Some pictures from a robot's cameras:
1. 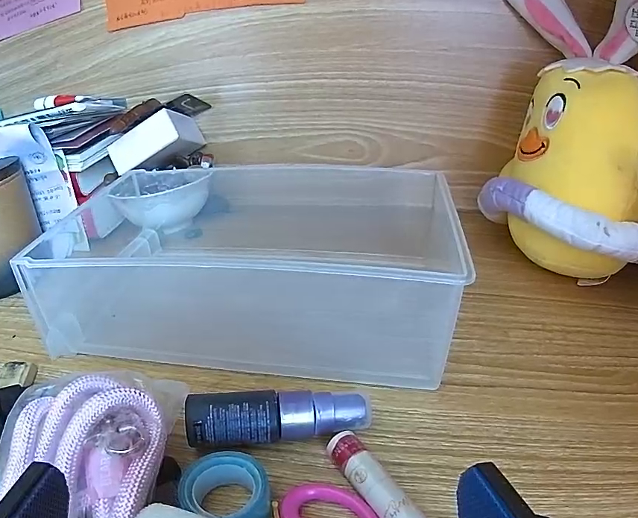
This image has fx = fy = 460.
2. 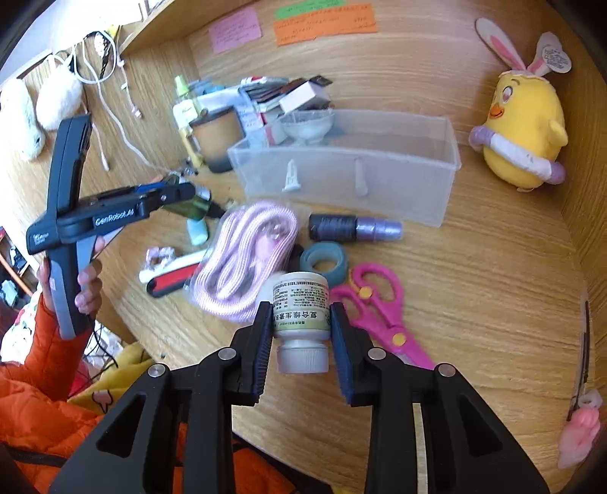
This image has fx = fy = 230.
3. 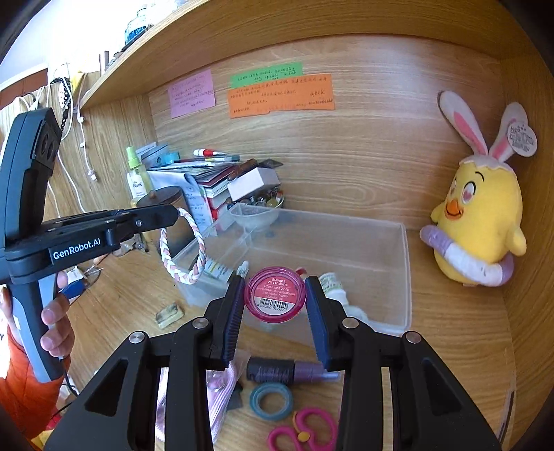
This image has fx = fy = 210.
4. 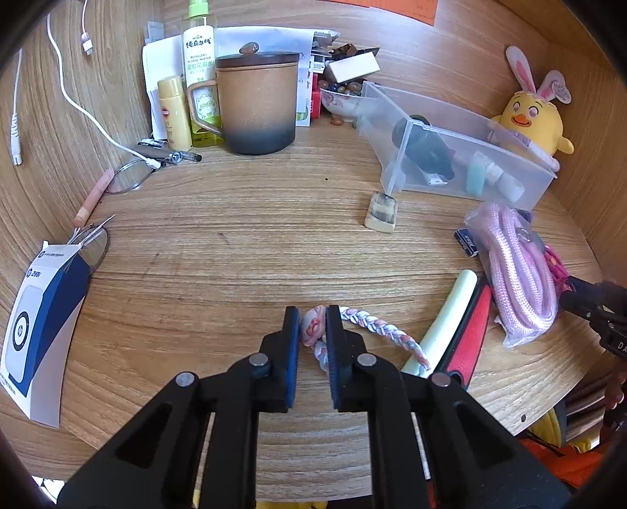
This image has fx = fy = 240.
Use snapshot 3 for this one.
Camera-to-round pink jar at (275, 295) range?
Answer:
11.8 cm
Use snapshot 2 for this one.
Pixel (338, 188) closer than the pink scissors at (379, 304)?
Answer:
no
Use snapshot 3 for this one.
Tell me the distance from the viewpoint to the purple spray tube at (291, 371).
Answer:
16.4 cm
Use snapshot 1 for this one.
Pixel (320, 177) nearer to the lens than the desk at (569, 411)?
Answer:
no
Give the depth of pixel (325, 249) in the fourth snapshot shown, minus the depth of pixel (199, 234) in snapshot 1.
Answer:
-22.2 cm
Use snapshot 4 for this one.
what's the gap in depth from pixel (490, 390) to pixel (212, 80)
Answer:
8.8 cm
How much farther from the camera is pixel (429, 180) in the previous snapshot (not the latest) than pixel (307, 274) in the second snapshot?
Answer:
17.2 cm
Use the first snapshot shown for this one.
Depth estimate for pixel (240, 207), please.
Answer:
37.5 cm
